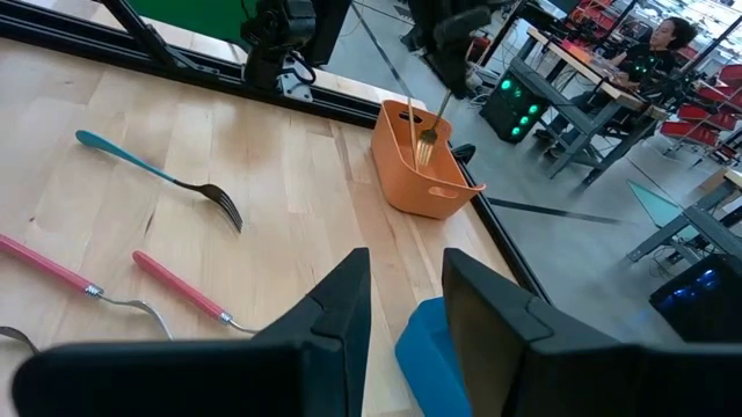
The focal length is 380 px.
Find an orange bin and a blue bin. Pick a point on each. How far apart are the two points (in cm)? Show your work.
Orange bin: pixel (429, 191), depth ≈ 52.1 cm
Blue bin: pixel (426, 357), depth ≈ 33.4 cm
Offset in the image plane ≈ 15.8 cm
Depth offset = 52.1 - 33.4 = 18.7 cm
Straight-line distance = √(offset in the image plane² + depth offset²) = √(15.8² + 18.7²) = 24.5 cm
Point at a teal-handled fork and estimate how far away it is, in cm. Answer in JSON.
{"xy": [86, 137], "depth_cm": 39.7}
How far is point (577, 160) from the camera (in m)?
3.439
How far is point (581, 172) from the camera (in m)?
3.808
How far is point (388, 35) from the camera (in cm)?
441.3
